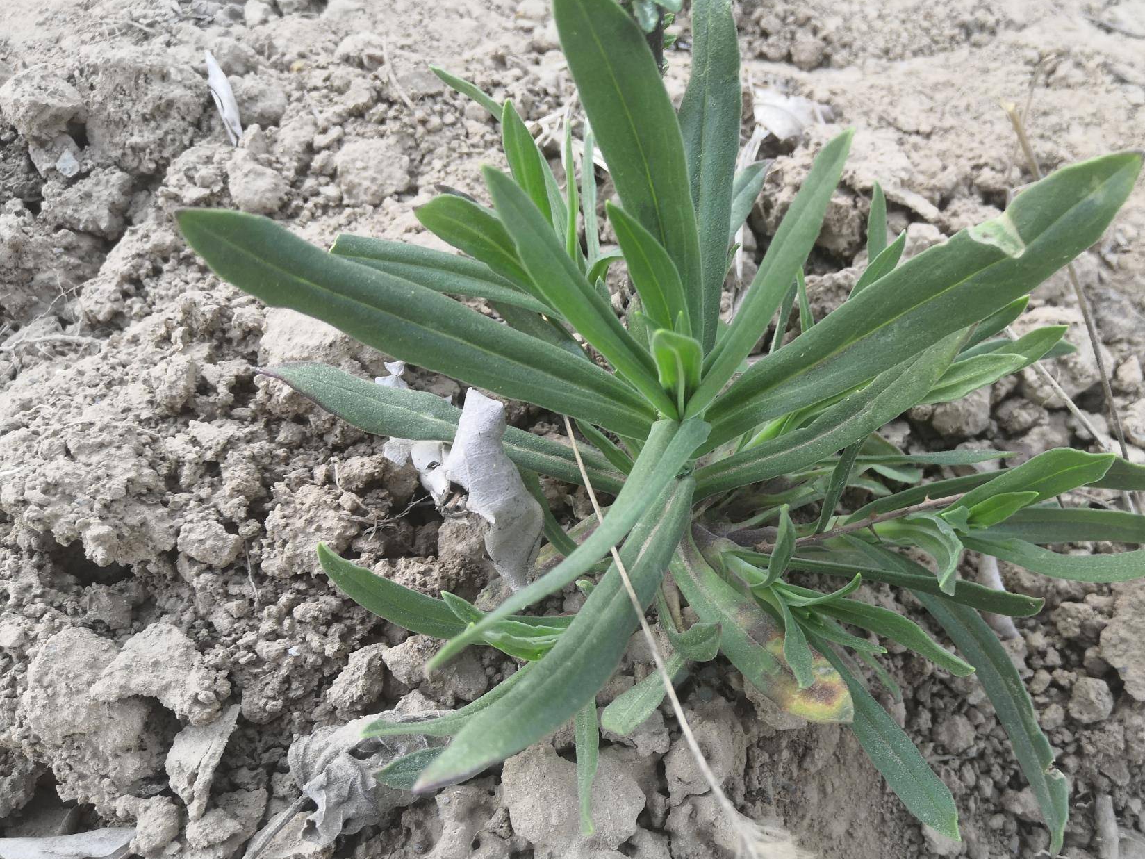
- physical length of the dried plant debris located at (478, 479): 5 centimeters
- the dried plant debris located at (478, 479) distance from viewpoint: 20 centimeters
